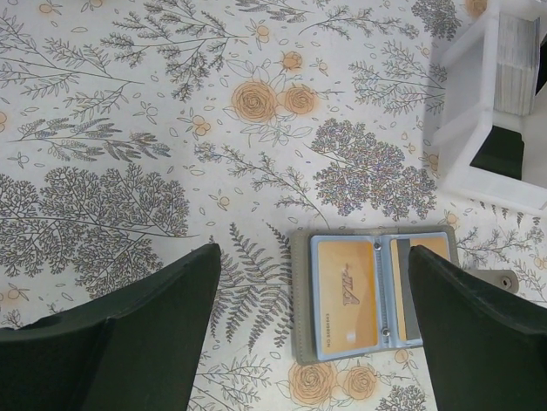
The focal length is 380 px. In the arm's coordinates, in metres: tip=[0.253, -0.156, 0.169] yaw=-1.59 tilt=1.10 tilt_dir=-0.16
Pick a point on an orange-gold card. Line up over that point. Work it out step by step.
Orange-gold card: pixel (347, 305)
Spot straight below the gripper: (265, 269)
Error right in the image ≈ 0.064 m
Error up in the image ≈ -0.029 m
Image right, in the arm's axes = (cos(yaw), sin(yaw)) = (cos(-1.59), sin(-1.59)) = (-0.019, -1.000)
Image up, in the arm's axes = (-sin(yaw), cos(yaw)) = (1.000, -0.019)
Move = error right × image right + error up × image up = 0.064 × (-0.019, -1.000) + (-0.029) × (1.000, -0.019) = (-0.030, -0.063) m
Goal = tip + move = (0.253, -0.156) + (-0.030, -0.063) = (0.223, -0.219) m
Length of the move = √((-0.030)² + (-0.063)²) = 0.070 m
Lined up before the move (within 0.02 m)? 0.070 ≥ 0.02, so no
